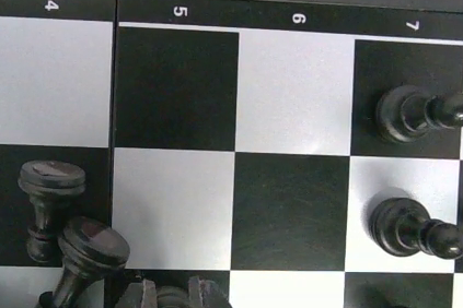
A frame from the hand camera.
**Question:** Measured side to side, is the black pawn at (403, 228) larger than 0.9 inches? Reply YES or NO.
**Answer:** NO

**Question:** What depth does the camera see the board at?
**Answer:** 4.5 inches

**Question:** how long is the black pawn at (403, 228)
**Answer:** 0.9 inches

